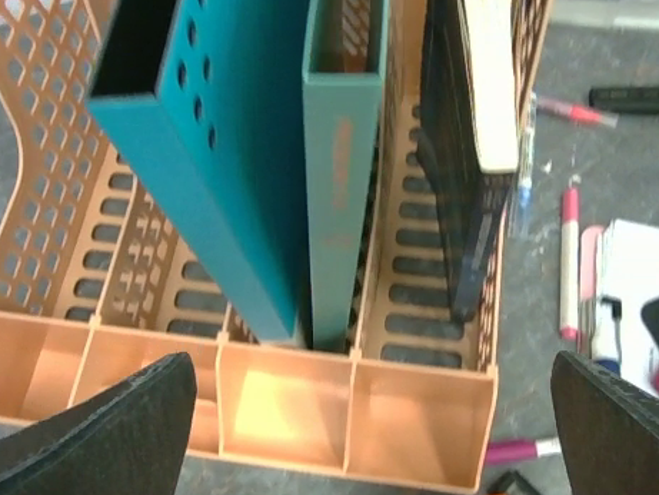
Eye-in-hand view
Of pixel (248,221) and pixel (445,59), is the latter farther from the camera? yep
how far is pixel (362,87) from pixel (501,381) in real life
Tell me briefly. Around 319mm.
From where this photo was taken, how far away is pixel (416,384)? Tell me briefly. It's 380mm away.
checking depth order, pixel (602,322) or pixel (362,87) nearer the camera? Tell me briefly. Pixel (362,87) is the nearer one.
Find the distance between pixel (445,59) and pixel (248,221). Tell me briefly. Just about 154mm.
